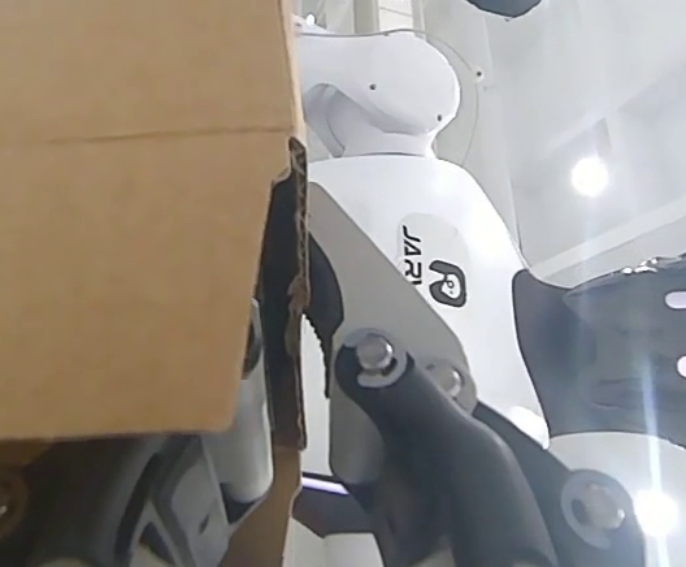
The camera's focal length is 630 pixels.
Which has the lower depth value, point (642, 154) or point (457, 297)?
1. point (642, 154)
2. point (457, 297)

2

Given 0.27 meters, is point (370, 105) nearer the camera than that?
1. Yes
2. No

2

How much distance separates the camera from point (330, 129)?
1. 0.57 meters
2. 0.17 meters
3. 0.31 meters

1

